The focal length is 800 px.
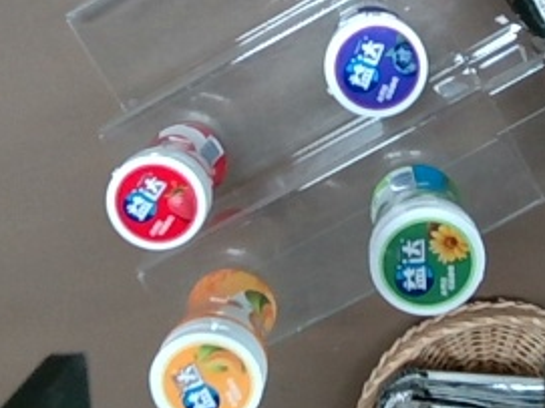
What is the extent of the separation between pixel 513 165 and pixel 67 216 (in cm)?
32.7

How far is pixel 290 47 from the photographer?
1.824 ft

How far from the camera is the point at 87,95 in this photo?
1.931 feet

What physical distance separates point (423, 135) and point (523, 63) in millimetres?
86

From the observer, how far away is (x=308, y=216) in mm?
586

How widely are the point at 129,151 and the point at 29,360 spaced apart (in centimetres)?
20.7

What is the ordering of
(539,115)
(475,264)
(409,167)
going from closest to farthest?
1. (475,264)
2. (409,167)
3. (539,115)

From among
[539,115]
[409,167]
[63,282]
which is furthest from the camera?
[63,282]

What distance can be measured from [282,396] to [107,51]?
0.29 meters

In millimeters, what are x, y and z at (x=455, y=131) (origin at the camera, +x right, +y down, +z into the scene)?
(127, -50, 548)

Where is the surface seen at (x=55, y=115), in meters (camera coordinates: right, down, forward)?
(-0.155, -0.065, 0.596)

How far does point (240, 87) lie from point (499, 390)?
28.5 centimetres

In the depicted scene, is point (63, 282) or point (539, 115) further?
point (63, 282)

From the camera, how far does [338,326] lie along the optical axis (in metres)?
0.63

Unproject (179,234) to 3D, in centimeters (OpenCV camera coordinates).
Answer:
(-4.8, 1.5, 43.4)

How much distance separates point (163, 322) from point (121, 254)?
0.202 ft

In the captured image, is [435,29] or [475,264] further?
[435,29]

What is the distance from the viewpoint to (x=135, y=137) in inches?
22.67

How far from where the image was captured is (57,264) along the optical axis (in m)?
0.64

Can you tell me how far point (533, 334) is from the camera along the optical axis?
587 millimetres

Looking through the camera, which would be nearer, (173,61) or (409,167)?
(409,167)

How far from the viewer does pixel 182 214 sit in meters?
0.43

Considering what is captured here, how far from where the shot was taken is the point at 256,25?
1.814ft
